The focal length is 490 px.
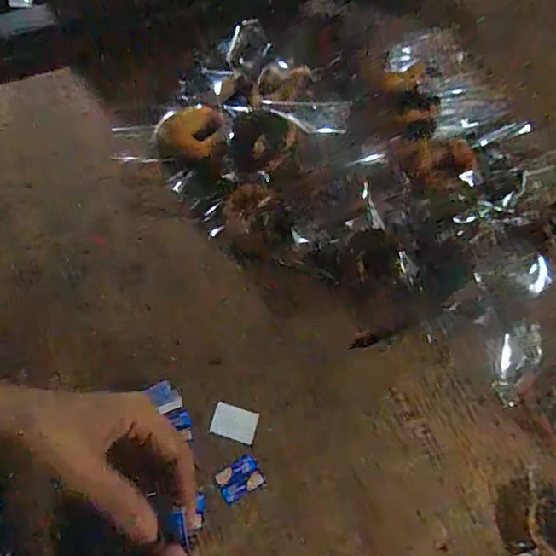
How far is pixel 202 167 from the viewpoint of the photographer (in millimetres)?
683

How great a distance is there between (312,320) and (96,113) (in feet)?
1.368

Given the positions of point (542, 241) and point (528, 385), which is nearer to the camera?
point (528, 385)

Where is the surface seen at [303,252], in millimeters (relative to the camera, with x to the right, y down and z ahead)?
(28, -34, 662)

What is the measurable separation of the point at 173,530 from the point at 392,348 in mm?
411

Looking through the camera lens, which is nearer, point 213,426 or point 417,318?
point 213,426

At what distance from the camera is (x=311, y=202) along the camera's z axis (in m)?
0.654

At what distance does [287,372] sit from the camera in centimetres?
63.2

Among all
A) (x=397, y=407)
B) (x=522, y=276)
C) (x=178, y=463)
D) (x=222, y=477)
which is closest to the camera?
(x=178, y=463)

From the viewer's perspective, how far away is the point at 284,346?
0.643 meters

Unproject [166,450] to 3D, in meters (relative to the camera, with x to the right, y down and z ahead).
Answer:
(-0.075, 0.114, 0.316)

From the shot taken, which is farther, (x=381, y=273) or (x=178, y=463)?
(x=381, y=273)

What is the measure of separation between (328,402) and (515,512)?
0.229m

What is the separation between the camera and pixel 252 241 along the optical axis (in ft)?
2.175

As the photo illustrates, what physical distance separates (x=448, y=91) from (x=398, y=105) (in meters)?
0.091

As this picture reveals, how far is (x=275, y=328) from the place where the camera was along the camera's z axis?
0.647m

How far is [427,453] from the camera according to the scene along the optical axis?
0.608m

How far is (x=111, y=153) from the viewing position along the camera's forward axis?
2.223 feet

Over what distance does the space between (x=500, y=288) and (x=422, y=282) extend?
0.101 meters

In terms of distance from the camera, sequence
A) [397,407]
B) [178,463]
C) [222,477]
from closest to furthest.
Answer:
[178,463]
[222,477]
[397,407]

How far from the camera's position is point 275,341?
643 mm

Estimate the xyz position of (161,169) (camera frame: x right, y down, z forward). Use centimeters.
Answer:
(-16.8, -15.5, 68.0)

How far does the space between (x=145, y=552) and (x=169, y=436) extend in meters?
0.070
